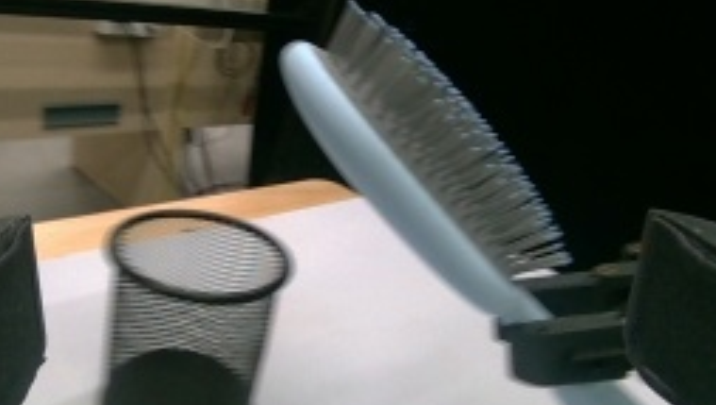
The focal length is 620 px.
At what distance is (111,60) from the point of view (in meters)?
1.47

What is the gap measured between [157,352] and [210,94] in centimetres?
155.9

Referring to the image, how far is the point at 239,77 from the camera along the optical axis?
5.868 feet

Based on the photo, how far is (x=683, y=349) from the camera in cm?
8.9

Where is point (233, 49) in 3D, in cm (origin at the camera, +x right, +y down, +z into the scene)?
(-36.1, -44.0, 173.1)

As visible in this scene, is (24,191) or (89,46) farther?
(24,191)

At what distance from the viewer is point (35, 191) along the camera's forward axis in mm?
1832

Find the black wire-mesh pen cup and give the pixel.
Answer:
[193, 332]

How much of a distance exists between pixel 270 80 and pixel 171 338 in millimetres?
1332

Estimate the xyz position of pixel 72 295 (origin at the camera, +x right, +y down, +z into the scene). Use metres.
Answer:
(-0.192, 0.063, 0.390)

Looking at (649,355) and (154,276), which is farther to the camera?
(154,276)

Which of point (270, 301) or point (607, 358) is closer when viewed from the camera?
point (607, 358)

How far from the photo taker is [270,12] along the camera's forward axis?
147.4cm

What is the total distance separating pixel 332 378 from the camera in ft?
1.26

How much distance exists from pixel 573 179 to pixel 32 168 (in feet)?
5.53

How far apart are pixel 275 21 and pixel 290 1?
0.09 meters

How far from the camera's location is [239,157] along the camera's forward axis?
1.96m

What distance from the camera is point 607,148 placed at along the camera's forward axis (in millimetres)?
1315
